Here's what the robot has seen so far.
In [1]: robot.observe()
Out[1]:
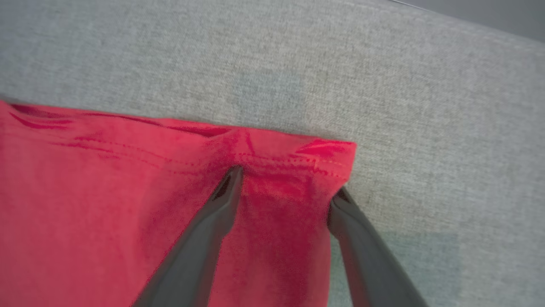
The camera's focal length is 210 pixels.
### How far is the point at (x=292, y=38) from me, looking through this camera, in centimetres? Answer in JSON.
{"value_cm": 12.0}

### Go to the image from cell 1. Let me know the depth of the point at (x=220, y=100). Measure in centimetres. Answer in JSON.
{"value_cm": 12.1}

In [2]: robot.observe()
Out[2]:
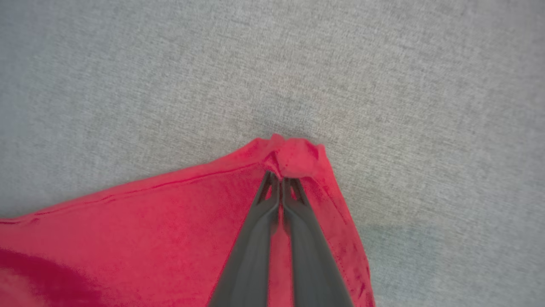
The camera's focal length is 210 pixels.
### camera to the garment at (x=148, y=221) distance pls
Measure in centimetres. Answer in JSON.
{"value_cm": 12.5}

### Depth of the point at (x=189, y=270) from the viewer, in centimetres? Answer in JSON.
{"value_cm": 12.5}

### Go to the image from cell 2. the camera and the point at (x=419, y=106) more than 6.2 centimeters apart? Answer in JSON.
{"value": true}

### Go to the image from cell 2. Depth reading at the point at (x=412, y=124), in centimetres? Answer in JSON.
{"value_cm": 11.2}

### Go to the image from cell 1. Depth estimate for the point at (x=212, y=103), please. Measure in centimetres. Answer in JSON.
{"value_cm": 12.1}

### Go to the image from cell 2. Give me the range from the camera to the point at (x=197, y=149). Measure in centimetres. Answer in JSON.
{"value_cm": 12.3}

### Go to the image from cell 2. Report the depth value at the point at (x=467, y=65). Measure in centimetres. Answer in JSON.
{"value_cm": 10.9}

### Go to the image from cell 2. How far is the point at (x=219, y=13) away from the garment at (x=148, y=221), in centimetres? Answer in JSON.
{"value_cm": 12.9}

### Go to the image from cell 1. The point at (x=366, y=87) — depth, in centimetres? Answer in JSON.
{"value_cm": 11.7}

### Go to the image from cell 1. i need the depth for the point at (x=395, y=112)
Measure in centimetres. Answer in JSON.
{"value_cm": 11.5}

